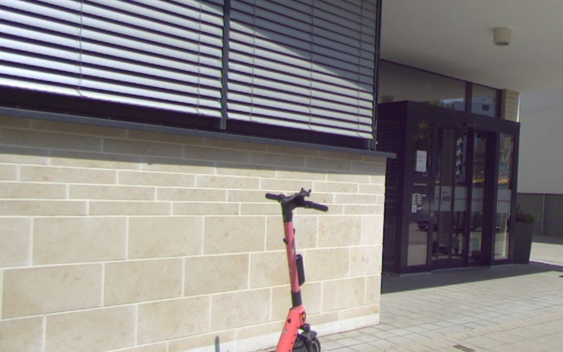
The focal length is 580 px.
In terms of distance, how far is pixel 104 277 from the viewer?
3731 mm

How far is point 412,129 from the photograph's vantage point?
324 inches

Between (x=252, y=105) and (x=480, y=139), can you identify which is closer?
(x=252, y=105)

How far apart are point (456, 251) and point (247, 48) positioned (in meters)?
8.03

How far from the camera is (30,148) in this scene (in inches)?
138

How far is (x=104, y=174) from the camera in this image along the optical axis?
3.75 m

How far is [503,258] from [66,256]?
7866 mm

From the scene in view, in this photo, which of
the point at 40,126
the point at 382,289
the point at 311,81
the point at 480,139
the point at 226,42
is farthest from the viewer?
the point at 480,139

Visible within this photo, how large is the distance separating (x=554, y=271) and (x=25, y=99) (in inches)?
317

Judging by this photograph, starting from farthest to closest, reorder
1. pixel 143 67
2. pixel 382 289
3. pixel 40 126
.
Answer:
pixel 382 289 → pixel 143 67 → pixel 40 126

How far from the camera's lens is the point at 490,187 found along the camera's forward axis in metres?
9.48

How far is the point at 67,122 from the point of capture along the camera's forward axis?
362 cm

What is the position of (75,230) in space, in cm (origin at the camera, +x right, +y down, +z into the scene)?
(-117, 31, 364)

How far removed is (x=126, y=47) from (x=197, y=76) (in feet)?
1.65

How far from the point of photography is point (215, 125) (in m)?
4.30

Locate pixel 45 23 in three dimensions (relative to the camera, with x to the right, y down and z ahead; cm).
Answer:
(-129, -82, 357)

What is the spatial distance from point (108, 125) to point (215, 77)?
2.64 ft

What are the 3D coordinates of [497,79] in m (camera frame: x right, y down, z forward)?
(4.14, -1.80, 10.67)

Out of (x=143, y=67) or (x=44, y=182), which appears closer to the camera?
(x=44, y=182)

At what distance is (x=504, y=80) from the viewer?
35.2 ft

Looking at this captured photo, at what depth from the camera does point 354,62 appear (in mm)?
5113

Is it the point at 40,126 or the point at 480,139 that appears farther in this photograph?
the point at 480,139

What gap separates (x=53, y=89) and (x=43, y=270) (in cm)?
99
